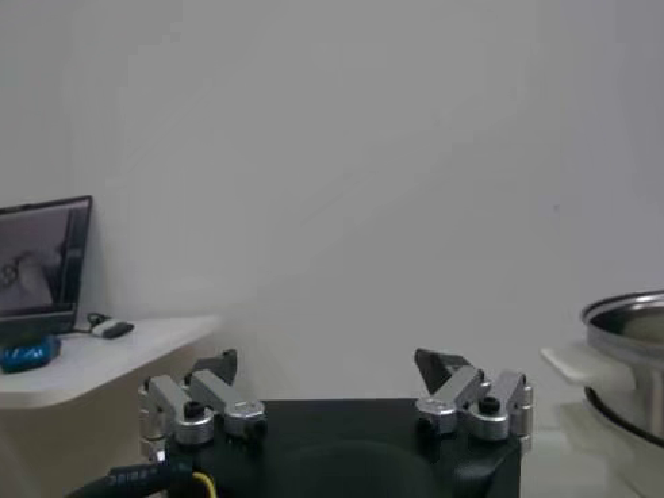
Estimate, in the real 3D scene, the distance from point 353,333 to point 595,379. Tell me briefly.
They're about 408 mm apart.
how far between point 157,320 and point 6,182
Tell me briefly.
Around 429 mm.
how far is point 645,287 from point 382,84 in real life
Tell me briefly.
About 473 mm, straight-line.
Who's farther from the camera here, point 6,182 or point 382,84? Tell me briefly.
It's point 6,182.
